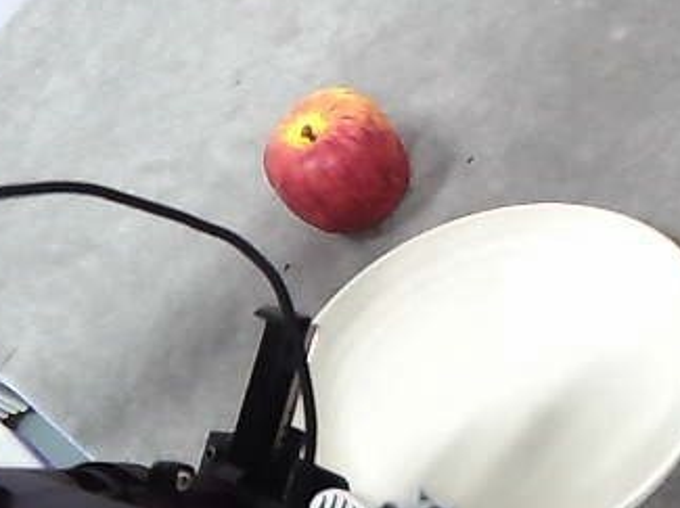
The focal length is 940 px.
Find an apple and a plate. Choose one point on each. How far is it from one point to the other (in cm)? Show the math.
Apple: at (337, 162), depth ≈ 48.5 cm
Plate: at (540, 366), depth ≈ 44.0 cm
Difference across the image ≈ 14.4 cm
Depth difference = 48.5 - 44.0 = 4.5 cm
Distance = √(difference across the image² + depth difference²) = √(14.4² + 4.5²) = 15.1 cm
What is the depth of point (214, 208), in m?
0.603
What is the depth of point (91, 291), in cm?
61.8
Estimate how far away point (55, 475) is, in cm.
25.3
